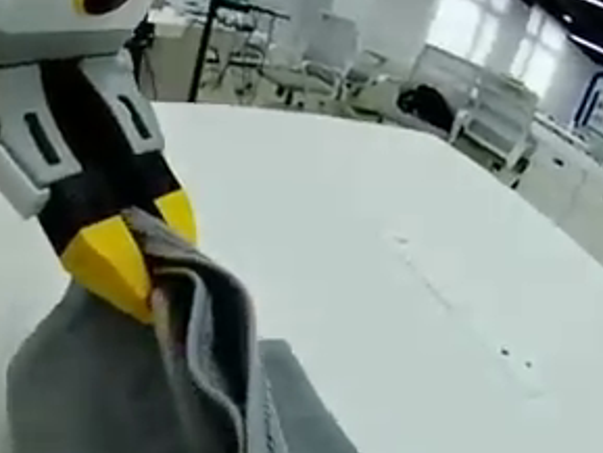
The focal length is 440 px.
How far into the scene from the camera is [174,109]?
2.556 ft

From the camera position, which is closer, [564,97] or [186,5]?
[186,5]

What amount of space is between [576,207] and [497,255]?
215.9cm

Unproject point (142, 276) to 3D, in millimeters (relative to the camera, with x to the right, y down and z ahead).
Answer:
(-62, 18, 165)

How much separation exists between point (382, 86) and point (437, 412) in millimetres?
3242

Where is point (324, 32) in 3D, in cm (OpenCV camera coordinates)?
(22.3, -163.9, 348.0)

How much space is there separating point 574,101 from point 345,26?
17.171 ft

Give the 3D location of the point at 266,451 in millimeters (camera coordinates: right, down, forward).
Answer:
(-9, 59, 105)

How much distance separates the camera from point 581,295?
639 millimetres

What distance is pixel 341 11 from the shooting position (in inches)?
168.98

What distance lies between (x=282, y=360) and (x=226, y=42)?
229.9 cm

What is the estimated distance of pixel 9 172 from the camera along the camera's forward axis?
0.143 meters

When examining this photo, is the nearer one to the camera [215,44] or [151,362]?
[151,362]

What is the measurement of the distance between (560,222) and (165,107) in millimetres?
2451

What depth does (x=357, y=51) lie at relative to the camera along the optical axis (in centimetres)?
356.8

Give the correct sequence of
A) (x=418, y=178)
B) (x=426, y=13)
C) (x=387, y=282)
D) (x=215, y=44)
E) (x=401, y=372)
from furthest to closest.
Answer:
(x=426, y=13)
(x=215, y=44)
(x=418, y=178)
(x=387, y=282)
(x=401, y=372)

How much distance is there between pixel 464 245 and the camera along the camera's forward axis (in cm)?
62.6

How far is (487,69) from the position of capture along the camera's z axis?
2.725m

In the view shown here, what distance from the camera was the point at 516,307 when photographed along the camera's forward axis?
1.710ft

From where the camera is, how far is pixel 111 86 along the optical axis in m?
0.198

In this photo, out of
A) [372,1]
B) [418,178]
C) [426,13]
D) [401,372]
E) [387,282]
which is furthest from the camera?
[426,13]

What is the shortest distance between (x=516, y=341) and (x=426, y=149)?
67.2 centimetres

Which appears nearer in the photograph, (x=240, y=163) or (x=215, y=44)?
(x=240, y=163)
